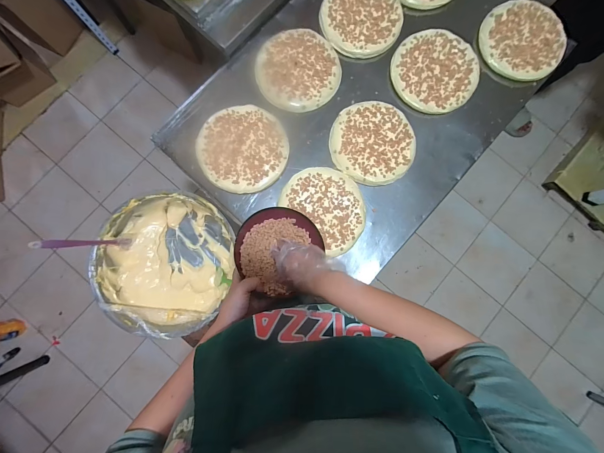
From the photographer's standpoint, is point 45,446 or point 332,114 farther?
point 45,446

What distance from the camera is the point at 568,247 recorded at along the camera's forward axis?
1.30m

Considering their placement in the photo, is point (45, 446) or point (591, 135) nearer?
point (45, 446)

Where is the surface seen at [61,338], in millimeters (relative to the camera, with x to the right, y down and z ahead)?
(-1106, 516, 1221)

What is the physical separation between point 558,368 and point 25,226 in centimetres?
261.2

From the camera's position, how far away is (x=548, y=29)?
2.077 ft

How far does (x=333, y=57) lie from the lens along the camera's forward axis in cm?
62.4

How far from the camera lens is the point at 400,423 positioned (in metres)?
0.18

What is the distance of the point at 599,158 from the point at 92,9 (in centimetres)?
247.9

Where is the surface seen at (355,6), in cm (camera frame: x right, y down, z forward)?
(12.8, -52.6, 63.4)

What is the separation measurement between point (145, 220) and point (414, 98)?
80.0cm

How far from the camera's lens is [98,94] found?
1.32m

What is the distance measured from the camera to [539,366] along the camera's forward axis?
126.2 cm

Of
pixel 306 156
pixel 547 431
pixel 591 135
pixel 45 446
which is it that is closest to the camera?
pixel 547 431

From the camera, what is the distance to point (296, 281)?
419mm

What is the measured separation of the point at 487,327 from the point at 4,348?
2199 millimetres

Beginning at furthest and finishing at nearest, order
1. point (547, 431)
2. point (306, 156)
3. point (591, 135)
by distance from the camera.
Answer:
point (591, 135) > point (306, 156) > point (547, 431)

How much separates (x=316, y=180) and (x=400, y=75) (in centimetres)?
32.9

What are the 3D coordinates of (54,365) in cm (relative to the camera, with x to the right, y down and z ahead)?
(-113.6, 63.8, 121.7)

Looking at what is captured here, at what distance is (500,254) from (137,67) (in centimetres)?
208.9

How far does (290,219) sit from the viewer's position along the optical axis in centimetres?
52.3

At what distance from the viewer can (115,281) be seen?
2.436 ft
